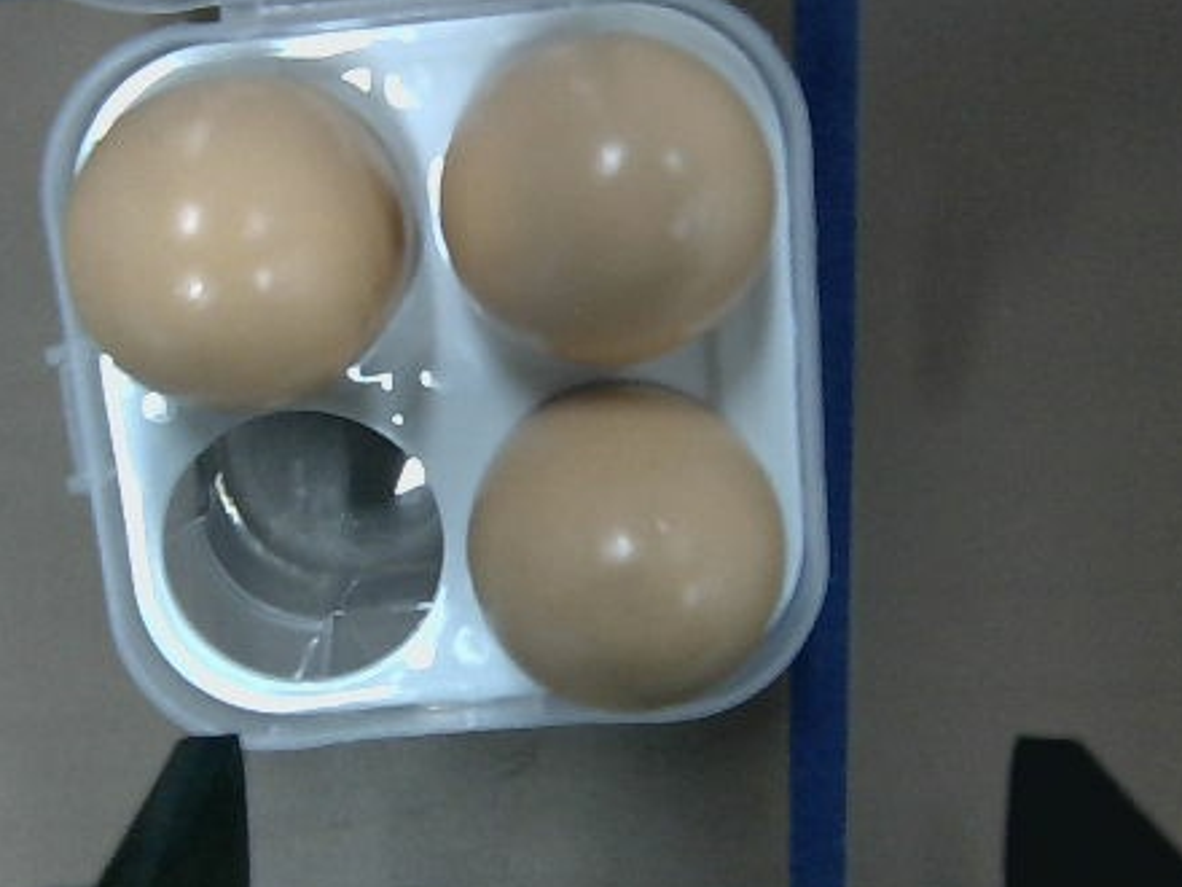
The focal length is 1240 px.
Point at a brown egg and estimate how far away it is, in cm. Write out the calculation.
Position in the image: (629, 552)
Opposite edges: (513, 434), (741, 662)
Apparent size = √((741 - 513)² + (662 - 434)²) = 322 px
True size ≈ 4.0 cm
Distance from the camera = focal length · true size / apparent size = 1240 · 4.0 / 322 = 15.4 cm
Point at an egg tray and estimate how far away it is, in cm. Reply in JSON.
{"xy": [444, 383], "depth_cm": 17.2}
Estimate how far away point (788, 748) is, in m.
0.216
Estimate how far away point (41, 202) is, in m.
0.200
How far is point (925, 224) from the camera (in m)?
0.198
